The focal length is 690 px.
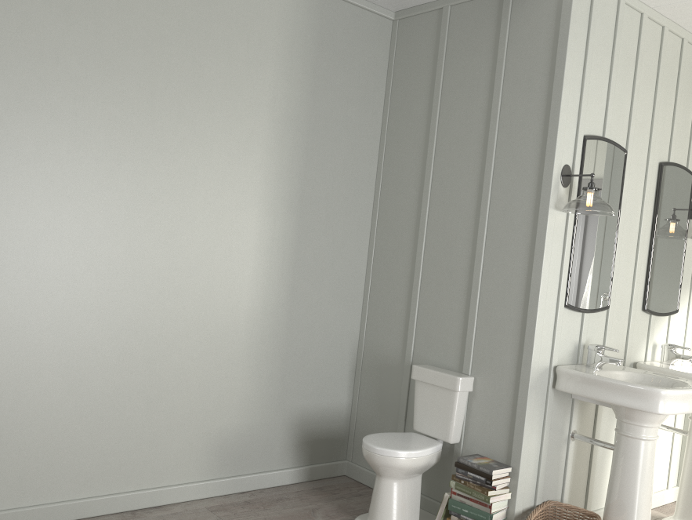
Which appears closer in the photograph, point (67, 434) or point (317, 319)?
point (67, 434)

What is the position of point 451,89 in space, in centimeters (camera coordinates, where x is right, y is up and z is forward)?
(57, 92, 378)

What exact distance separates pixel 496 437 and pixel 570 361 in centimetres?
54

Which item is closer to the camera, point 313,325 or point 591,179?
point 591,179

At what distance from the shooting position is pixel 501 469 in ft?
10.6

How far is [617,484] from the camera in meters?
3.31

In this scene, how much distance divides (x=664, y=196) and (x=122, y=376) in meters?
3.09

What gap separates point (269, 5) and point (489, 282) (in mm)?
1808

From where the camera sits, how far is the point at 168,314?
331 centimetres

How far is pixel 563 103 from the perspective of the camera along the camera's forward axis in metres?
3.29

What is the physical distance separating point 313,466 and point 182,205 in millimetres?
1714

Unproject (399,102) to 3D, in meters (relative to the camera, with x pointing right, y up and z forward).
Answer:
(0.31, 0.92, 4.07)

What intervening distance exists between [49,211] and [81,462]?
1143mm

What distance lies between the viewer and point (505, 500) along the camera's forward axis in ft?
10.7

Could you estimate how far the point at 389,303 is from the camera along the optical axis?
13.2 ft

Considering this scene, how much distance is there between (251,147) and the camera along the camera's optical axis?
3.56m

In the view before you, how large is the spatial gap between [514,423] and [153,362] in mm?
1752

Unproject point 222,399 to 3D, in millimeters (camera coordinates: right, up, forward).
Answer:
(-643, -724, 3557)

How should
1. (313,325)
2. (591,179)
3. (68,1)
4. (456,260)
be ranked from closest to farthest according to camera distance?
(68,1) → (591,179) → (456,260) → (313,325)

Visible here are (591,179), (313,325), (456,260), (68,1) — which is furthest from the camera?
(313,325)

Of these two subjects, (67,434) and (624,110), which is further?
(624,110)

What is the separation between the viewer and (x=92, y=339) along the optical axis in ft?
10.1

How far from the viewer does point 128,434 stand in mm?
3220
